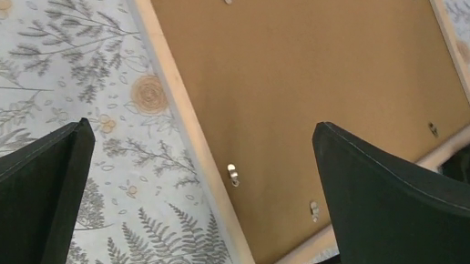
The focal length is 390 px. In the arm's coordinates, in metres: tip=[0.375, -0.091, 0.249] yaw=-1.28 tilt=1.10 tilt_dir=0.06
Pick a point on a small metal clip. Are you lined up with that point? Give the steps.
Small metal clip: at (230, 167)
Going straight down, the gripper lands at: (98, 138)
Gap right in the image ≈ 0.135 m
Gap up in the image ≈ -0.028 m
Image right, in the arm's axes = (cos(yaw), sin(yaw)) = (cos(-1.28), sin(-1.28)) = (0.287, -0.958)
Image up, in the arm's axes = (-sin(yaw), cos(yaw)) = (0.958, 0.287)
Move = gap right * image right + gap up * image up = 0.135 * (0.287, -0.958) + (-0.028) * (0.958, 0.287) = (0.012, -0.137) m
Target = tip + move = (0.375, -0.091) + (0.012, -0.137) = (0.387, -0.228) m
Distance to move = sqrt(0.012^2 + (-0.137)^2) = 0.138 m
Lined up (within 0.02 m)? 0.138 >= 0.02, so no
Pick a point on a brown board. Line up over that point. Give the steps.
Brown board: at (322, 45)
Going straight down, the gripper lands at: (98, 138)
Gap right in the image ≈ 0.262 m
Gap up in the image ≈ 0.117 m
Image right, in the arm's axes = (cos(yaw), sin(yaw)) = (cos(-1.28), sin(-1.28)) = (0.287, -0.958)
Image up, in the arm's axes = (-sin(yaw), cos(yaw)) = (0.958, 0.287)
Move = gap right * image right + gap up * image up = 0.262 * (0.287, -0.958) + 0.117 * (0.958, 0.287) = (0.187, -0.217) m
Target = tip + move = (0.375, -0.091) + (0.187, -0.217) = (0.562, -0.308) m
Distance to move = sqrt(0.187^2 + (-0.217)^2) = 0.286 m
Already lined up (within 0.02 m)? 0.286 >= 0.02, so no
